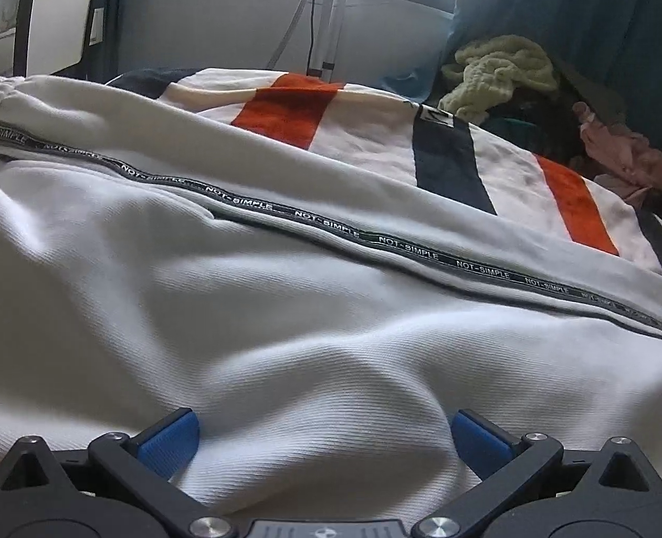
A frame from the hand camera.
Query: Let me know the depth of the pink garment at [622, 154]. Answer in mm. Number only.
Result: 1024
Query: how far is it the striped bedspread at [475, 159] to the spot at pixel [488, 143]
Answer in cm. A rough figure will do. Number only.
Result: 7
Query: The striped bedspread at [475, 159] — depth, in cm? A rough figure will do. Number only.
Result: 49
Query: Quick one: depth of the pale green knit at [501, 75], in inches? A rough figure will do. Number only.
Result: 43
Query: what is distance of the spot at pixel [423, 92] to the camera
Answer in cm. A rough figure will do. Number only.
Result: 127
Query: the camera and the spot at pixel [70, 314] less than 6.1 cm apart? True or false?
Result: False.
